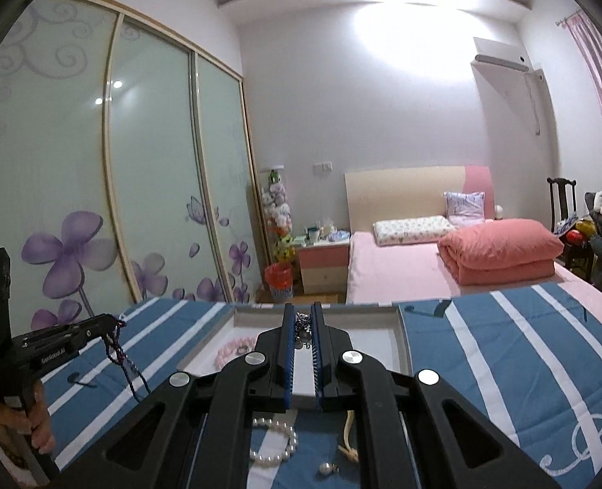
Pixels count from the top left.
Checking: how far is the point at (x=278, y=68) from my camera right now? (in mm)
2059 mm or so.
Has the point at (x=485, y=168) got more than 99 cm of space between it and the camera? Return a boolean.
True
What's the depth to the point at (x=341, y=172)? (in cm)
The camera is 220.3 cm from the point at (x=341, y=172).
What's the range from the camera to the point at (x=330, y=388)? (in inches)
Roughly 2.6 in.
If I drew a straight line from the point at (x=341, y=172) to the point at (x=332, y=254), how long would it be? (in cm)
Somewhere around 77.4 cm.
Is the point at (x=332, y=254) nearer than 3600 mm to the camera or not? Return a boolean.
True
